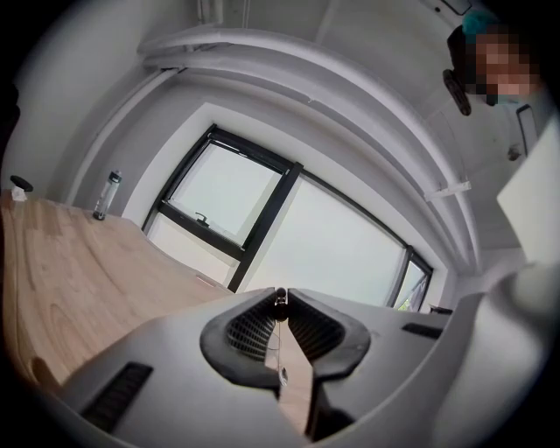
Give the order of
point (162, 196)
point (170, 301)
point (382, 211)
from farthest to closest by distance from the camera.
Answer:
point (382, 211), point (162, 196), point (170, 301)

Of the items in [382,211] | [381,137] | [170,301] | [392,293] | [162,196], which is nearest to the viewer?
[170,301]

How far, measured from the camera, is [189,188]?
3.357 ft

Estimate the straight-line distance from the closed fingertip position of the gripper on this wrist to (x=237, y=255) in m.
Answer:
0.935

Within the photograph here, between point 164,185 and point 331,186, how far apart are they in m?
1.487

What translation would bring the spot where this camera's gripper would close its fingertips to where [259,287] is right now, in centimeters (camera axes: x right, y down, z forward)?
(-17.4, 47.2, 90.9)

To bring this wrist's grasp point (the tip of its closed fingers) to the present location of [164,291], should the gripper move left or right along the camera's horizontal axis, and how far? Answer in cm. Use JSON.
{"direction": "left", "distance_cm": 40.1}

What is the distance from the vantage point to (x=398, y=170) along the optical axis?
836mm

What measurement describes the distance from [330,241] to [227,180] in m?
1.064

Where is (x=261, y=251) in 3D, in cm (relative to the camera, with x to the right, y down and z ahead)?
(-15.0, 22.7, 105.5)

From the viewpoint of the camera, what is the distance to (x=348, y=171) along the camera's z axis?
2.931 ft

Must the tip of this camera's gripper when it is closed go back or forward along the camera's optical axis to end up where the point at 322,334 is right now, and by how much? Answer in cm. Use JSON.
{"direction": "back", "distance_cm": 5.3}

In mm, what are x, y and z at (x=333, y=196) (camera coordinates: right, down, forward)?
(523, -265, 1209)

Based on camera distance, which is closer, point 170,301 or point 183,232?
point 170,301

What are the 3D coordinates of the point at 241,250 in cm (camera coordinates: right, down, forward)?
(-29.2, 20.5, 97.0)

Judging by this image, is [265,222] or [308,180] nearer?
[265,222]

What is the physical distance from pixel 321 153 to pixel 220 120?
0.962 meters

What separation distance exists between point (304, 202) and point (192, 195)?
39.32 inches

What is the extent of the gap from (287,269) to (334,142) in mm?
1105

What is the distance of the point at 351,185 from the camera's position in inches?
39.96

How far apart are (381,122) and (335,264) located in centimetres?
117.1

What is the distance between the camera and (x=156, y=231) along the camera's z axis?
919mm

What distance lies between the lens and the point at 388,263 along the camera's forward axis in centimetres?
124.0

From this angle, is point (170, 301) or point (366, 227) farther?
point (366, 227)

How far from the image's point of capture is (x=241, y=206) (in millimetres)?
1077

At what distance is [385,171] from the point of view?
0.940 meters

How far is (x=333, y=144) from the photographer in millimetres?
898
